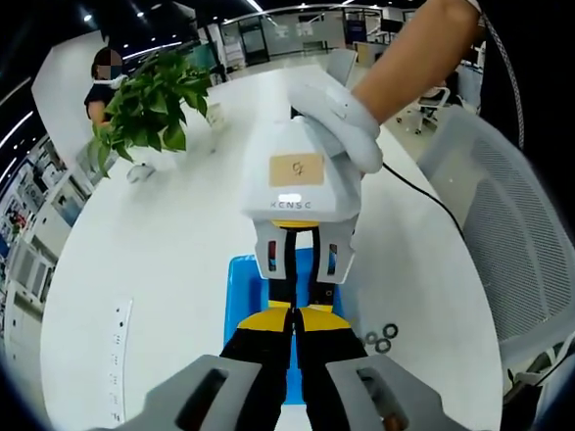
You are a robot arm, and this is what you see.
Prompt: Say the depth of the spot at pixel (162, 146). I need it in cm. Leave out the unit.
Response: 42.3

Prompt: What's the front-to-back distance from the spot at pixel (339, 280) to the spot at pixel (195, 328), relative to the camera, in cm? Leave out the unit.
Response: 7.2

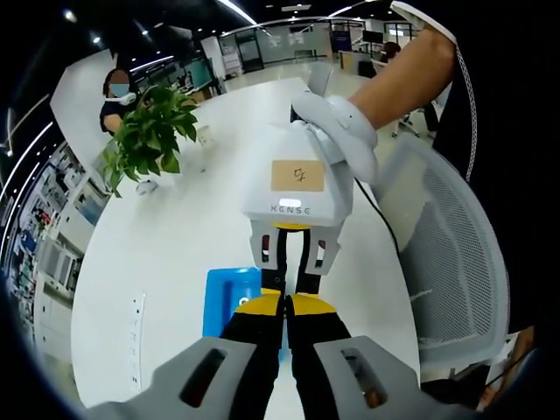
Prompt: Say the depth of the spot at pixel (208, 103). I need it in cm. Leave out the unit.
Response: 124.4

